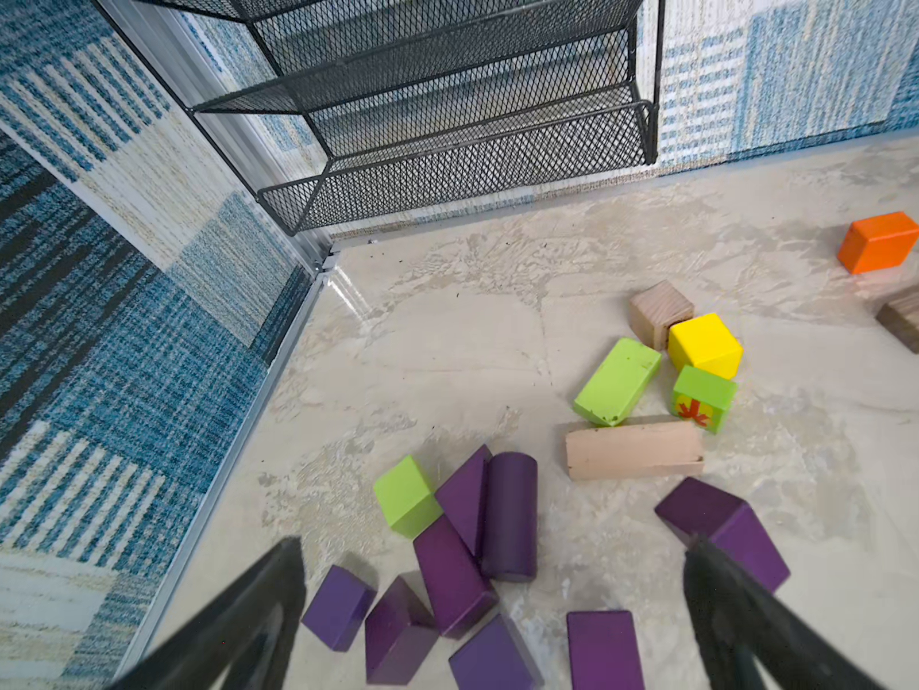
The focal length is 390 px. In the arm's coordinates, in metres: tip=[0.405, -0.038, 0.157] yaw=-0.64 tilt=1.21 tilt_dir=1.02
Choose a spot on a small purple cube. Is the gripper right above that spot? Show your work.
Small purple cube: at (603, 652)
Spot straight below the gripper: (567, 631)
Offset right in the picture ≈ 0.017 m
Offset up in the picture ≈ -0.011 m
Picture right, in the arm's axes = (cos(yaw), sin(yaw)) = (cos(-0.64), sin(-0.64)) = (0.802, -0.597)
Picture up, in the arm's axes = (-sin(yaw), cos(yaw)) = (0.597, 0.802)
Move = offset right × picture right + offset up × picture up = 0.017 × (0.802, -0.597) + (-0.011) × (0.597, 0.802) = (0.007, -0.019) m
New position = tip + move = (0.405, -0.038) + (0.007, -0.019) = (0.412, -0.057) m
Length of the move = √(0.007² + (-0.019)²) = 0.02025 m
Lined up (within 0.02 m)? 0.02025 ≥ 0.02, so no
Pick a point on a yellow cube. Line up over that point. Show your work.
Yellow cube: at (703, 346)
Spot straight below the gripper: (567, 631)
Offset right in the picture ≈ 0.103 m
Offset up in the picture ≈ 0.124 m
Picture right, in the arm's axes = (cos(yaw), sin(yaw)) = (cos(-0.64), sin(-0.64)) = (0.802, -0.597)
Picture up, in the arm's axes = (-sin(yaw), cos(yaw)) = (0.597, 0.802)
Move = offset right × picture right + offset up × picture up = 0.103 × (0.802, -0.597) + 0.124 × (0.597, 0.802) = (0.157, 0.038) m
New position = tip + move = (0.405, -0.038) + (0.157, 0.038) = (0.562, 0.000) m
Length of the move = √(0.157² + 0.038²) = 0.162 m
Lined up to begin with (within 0.02 m)? 0.162 ≥ 0.02, so no
